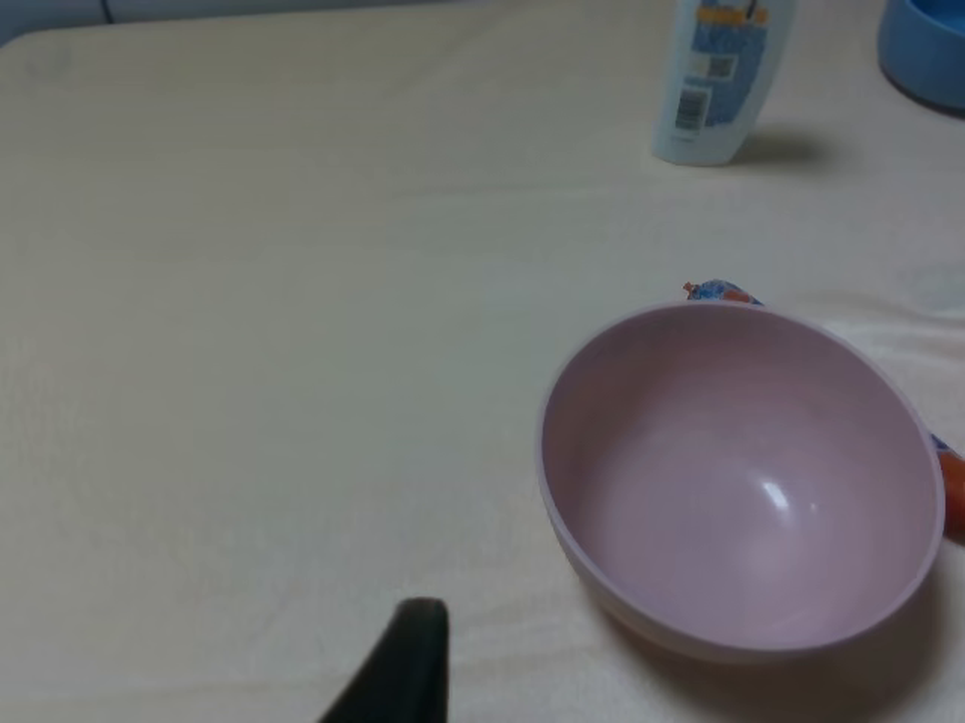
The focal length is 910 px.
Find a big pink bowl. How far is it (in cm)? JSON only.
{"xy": [742, 479], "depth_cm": 39.7}
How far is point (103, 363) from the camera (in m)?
0.456
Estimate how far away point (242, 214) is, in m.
0.518
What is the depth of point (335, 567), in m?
0.387
